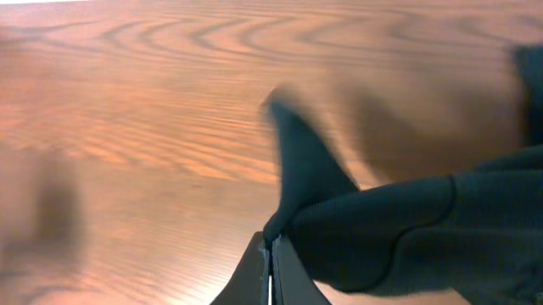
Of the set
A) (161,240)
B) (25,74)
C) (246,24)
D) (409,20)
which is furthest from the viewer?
(25,74)

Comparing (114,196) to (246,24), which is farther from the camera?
(246,24)

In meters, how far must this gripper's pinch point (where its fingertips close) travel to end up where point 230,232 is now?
0.278

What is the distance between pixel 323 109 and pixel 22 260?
0.501 metres

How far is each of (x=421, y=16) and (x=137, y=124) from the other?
47.2 cm

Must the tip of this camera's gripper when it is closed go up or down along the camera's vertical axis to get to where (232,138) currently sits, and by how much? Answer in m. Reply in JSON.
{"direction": "up", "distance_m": 0.053}

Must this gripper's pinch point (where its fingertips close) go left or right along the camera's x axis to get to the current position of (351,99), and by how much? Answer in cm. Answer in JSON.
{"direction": "right", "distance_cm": 11.6}

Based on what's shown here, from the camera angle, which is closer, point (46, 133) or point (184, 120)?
point (184, 120)

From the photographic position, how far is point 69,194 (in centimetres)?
43.4

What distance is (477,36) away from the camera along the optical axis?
1.236 ft

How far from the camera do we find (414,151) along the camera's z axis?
34.3cm

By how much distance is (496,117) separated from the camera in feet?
1.100

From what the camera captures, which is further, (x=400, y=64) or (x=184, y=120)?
(x=184, y=120)

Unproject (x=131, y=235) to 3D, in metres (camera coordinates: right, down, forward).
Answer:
(-0.193, 0.120, 0.386)

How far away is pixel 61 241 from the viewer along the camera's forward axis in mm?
407

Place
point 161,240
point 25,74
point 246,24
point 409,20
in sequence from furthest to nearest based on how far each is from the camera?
point 25,74
point 246,24
point 409,20
point 161,240

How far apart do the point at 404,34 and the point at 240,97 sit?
0.260 m

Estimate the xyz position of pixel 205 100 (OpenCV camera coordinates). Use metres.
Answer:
(-0.101, -0.081, 0.439)

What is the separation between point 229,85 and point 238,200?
0.185m

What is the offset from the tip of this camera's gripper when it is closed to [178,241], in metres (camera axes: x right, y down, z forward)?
(-0.121, 0.086, 0.274)

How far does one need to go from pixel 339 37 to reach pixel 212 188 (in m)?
0.298

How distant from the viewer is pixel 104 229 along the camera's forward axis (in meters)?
0.399

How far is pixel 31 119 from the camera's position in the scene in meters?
0.512

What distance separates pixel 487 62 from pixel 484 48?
2.2 cm

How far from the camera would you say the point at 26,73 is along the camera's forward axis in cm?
56.2

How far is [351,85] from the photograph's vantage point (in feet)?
1.290

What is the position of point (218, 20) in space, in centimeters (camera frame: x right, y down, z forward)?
(-9.1, -23.5, 49.4)
